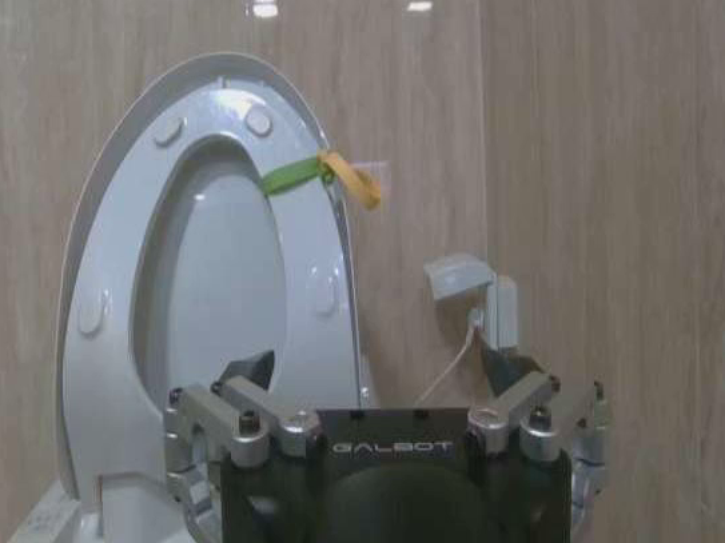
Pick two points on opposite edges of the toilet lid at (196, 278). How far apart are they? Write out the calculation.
Physical size: about 37.9 cm
Edge pixels: (61, 289), (350, 266)
Size in pixels = sqrt((350 - 61)^2 + (289 - 266)^2) = 290 px
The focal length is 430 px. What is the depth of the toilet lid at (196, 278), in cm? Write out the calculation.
Depth = focal length * physical size / size in pixels = 430 * 37.9 / 290 = 56.2 cm
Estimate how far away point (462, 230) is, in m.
0.936
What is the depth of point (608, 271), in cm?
51.5
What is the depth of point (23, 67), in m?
0.866
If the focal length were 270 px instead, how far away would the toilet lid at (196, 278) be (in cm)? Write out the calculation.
Depth = focal length * physical size / size in pixels = 270 * 37.9 / 290 = 35.3 cm
